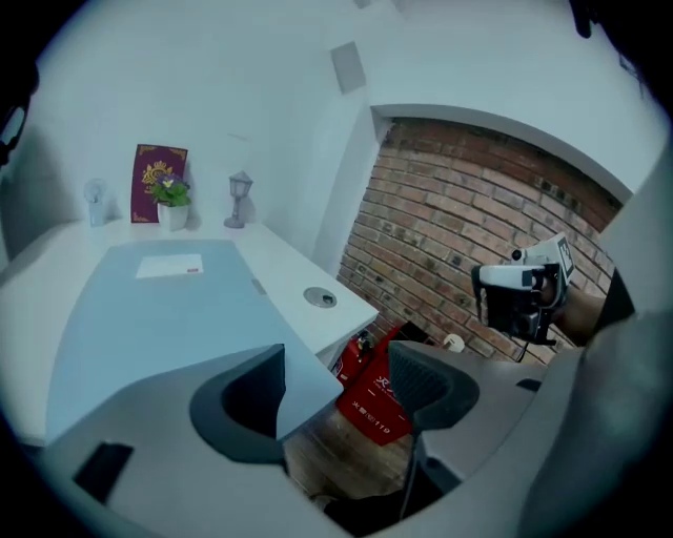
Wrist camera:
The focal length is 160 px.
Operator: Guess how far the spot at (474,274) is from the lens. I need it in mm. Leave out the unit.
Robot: 153
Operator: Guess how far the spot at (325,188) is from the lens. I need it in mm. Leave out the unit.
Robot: 635
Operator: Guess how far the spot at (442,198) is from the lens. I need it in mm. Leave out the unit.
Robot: 520
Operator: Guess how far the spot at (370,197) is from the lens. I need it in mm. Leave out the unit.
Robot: 719
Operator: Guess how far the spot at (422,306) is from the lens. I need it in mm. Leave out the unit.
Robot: 598
